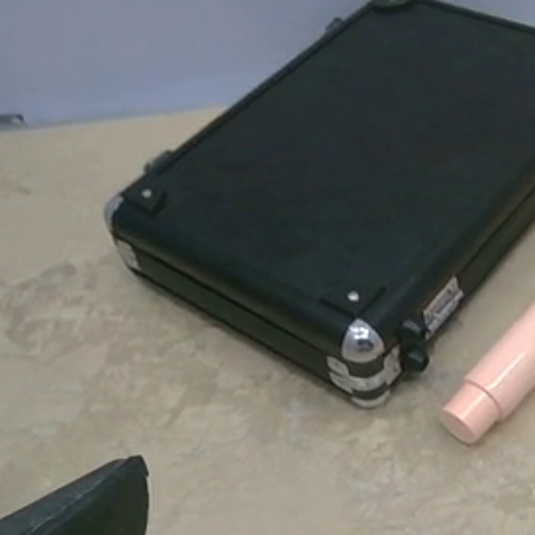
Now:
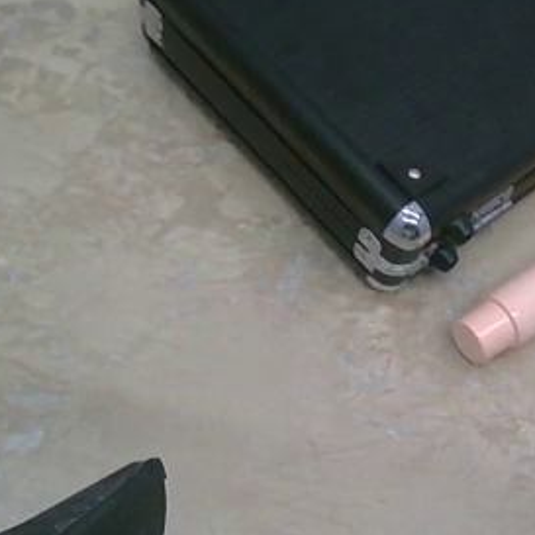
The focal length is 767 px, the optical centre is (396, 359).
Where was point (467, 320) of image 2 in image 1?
[448, 407]
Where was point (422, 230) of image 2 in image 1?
[373, 340]
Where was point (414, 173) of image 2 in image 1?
[353, 295]
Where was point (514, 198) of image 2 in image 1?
[467, 287]
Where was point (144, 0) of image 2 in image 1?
[116, 240]
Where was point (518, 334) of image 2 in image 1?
[499, 404]
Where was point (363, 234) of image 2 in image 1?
[331, 362]
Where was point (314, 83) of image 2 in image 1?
[256, 253]
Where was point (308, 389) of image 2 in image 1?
[324, 513]
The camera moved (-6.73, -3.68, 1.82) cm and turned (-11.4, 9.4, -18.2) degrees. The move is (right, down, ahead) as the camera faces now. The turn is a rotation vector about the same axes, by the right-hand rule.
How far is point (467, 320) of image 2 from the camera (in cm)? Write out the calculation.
Same point in image 1: (448, 407)
Lens distortion: small
Corrected for the turn = (448, 407) rotated by (11.4, -9.4, 18.2) degrees = (330, 250)
Disparity in x = 330 - 467 = -137 px
Pixels from centre = 330 - 396 = -66 px
Depth = (focal length * move right - pixels from centre * move ahead) / disparity = (767 * (-6.73) - (-66) * 1.82) / (-137) = (-5161.91 - (-120.12)) / (-137) = -5041.79 / (-137) = 36.8 cm
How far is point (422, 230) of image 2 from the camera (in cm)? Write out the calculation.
Same point in image 1: (373, 340)
Lens distortion: small
Corrected for the turn = (373, 340) rotated by (11.4, -9.4, 18.2) degrees = (277, 158)
Disparity in x = 277 - 422 = -145 px
Pixels from centre = 277 - 396 = -119 px
Depth = (focal length * move right - pixels from centre * move ahead) / disparity = (767 * (-6.73) - (-119) * 1.82) / (-145) = (-5161.91 - (-216.58)) / (-145) = -4945.33 / (-145) = 34.1 cm
